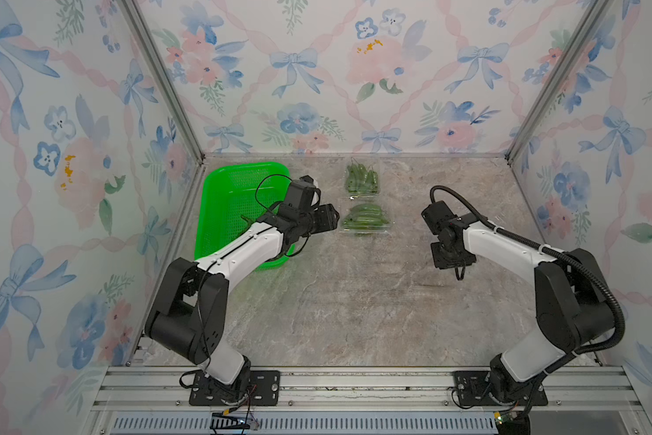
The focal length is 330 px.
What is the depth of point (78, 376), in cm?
69.5
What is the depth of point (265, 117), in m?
1.14
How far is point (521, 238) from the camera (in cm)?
55.6
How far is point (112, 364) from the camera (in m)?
0.80
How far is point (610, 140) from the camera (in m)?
0.83
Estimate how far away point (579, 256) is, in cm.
49.1
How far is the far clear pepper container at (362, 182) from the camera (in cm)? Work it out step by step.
Physical size ≈ 12.8 cm
Edge pixels: (344, 178), (381, 186)
Size in the image = √((381 − 344)² + (186 − 178)²) = 38 px
Depth = focal length × physical size ÷ size in the image = 330 × 12.8 ÷ 38 = 111.2 cm
